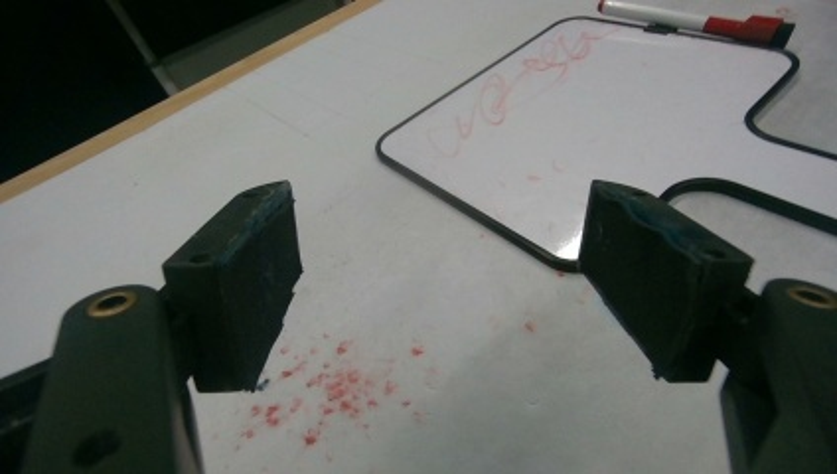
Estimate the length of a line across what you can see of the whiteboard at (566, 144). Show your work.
True span ~ 18.8 cm
Opposite edges: (413, 177), (764, 103)
Span in pixels = sqrt((764 - 413)**2 + (177 - 103)**2) = 359 px
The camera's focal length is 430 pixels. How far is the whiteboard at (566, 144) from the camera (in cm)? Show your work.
Distance from the camera = focal length * true span / span in pixels = 430 * 18.8 / 359 = 22.5 cm
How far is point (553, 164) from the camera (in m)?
0.224
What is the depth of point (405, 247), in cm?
21.1
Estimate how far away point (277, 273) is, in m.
0.096
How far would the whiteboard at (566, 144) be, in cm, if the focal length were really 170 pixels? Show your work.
Distance from the camera = focal length * true span / span in pixels = 170 * 18.8 / 359 = 8.9 cm
